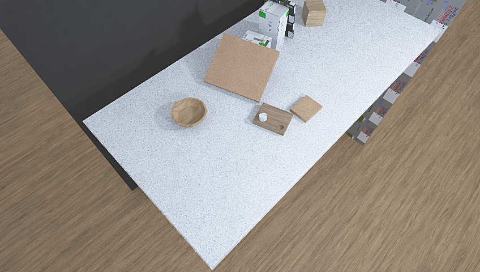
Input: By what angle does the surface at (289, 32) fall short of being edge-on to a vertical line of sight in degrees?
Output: 14
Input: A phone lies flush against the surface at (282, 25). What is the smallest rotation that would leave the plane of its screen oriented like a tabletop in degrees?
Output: 90
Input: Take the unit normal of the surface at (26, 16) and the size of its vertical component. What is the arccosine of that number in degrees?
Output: 90
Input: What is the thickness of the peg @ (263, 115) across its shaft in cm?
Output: 2
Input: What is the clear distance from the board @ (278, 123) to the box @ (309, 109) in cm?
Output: 1
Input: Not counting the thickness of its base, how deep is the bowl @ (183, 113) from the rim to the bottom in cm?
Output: 2
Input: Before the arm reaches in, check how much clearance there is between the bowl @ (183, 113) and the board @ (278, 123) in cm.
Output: 12
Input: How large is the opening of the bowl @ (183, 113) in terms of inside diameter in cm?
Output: 8
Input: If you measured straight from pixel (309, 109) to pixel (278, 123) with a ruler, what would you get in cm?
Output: 10
